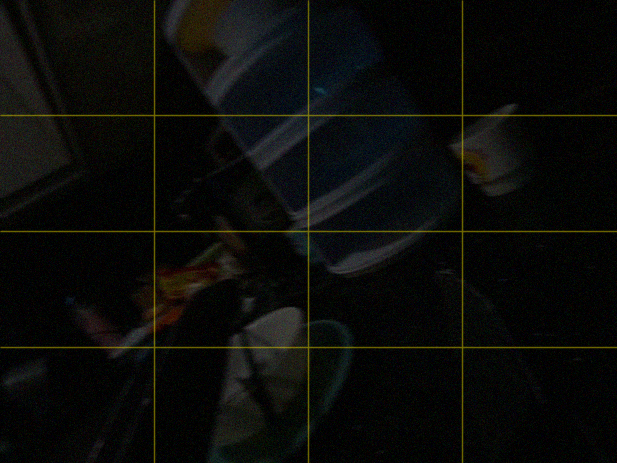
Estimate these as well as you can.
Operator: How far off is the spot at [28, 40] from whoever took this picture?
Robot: About 646 millimeters.
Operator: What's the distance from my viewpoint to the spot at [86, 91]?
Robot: About 889 millimeters.
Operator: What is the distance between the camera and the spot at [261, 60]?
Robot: About 470 millimeters.
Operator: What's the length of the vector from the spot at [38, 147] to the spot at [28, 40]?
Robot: About 743 millimeters.
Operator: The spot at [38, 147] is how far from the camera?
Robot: About 1257 millimeters.
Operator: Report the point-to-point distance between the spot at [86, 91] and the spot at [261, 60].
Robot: About 627 millimeters.
